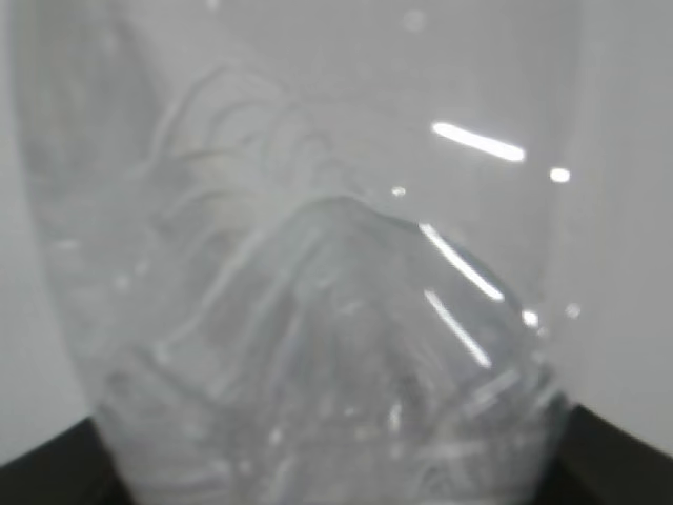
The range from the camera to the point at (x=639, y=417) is 0.346 m.
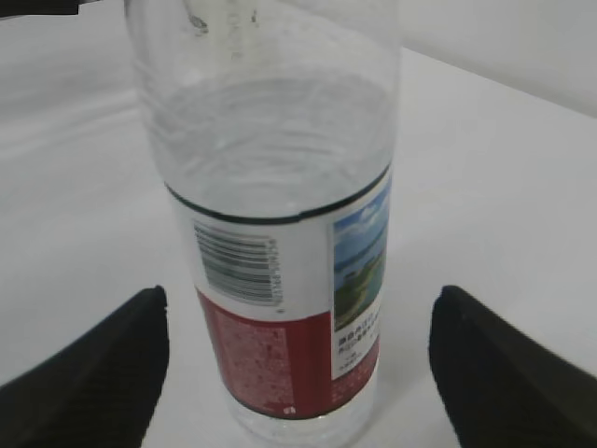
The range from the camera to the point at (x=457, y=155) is 0.338 m.
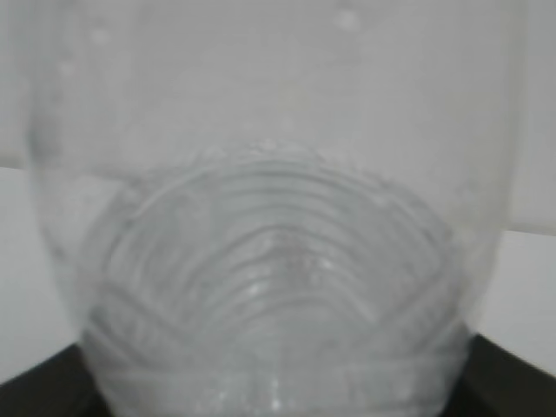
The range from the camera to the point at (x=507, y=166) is 0.394 m.
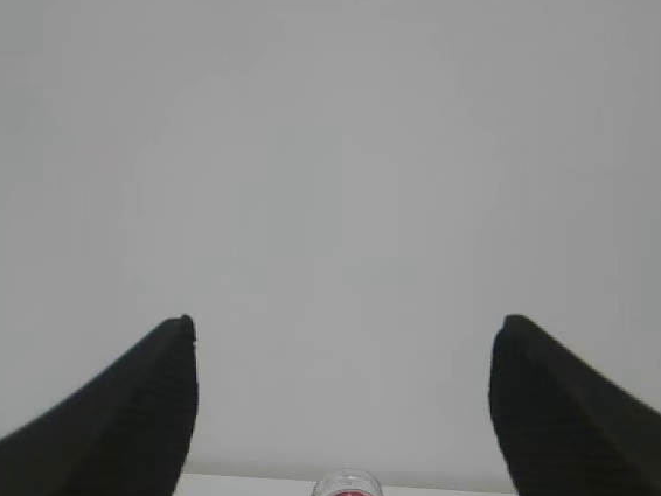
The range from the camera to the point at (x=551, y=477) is 0.091 m.
